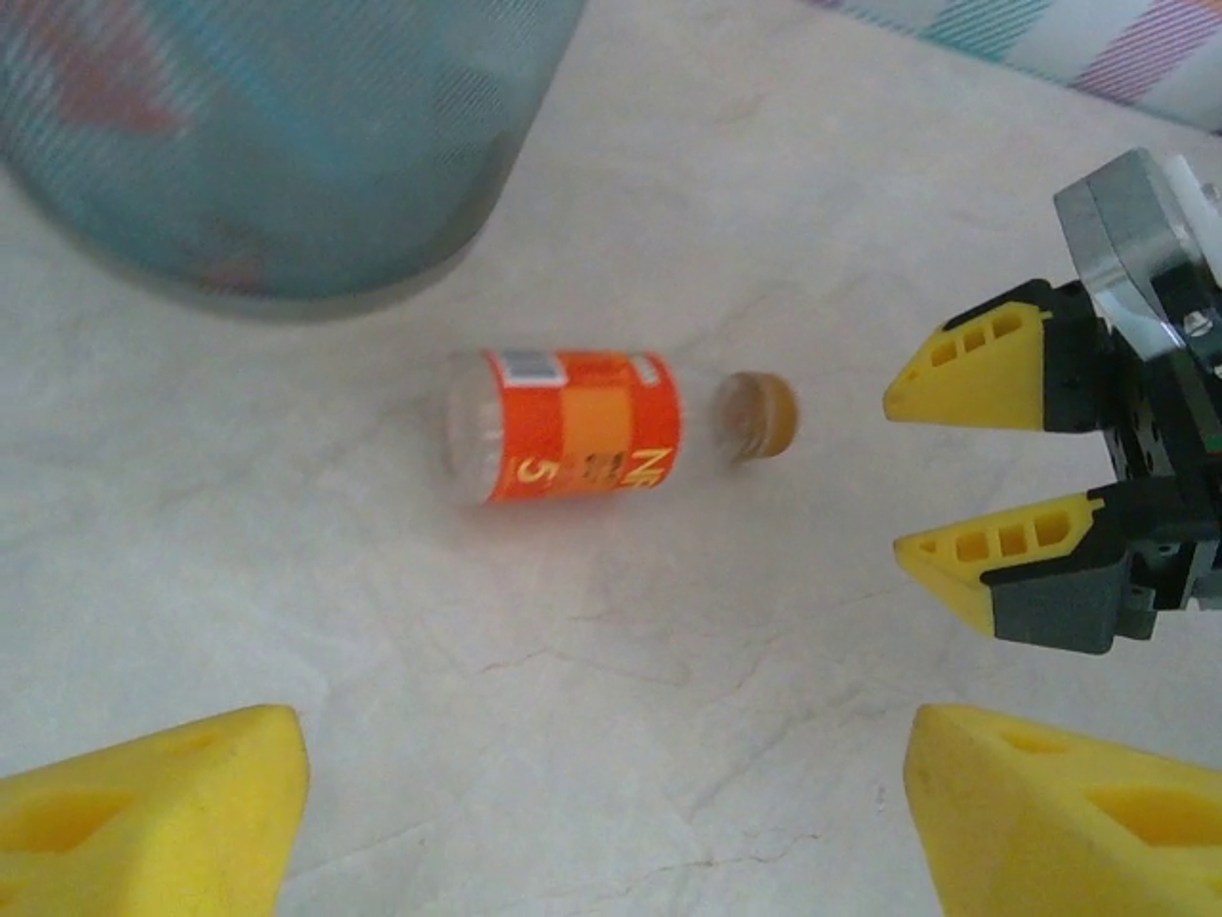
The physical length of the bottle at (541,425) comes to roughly 156 mm.
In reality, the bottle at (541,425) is 52 mm wide.
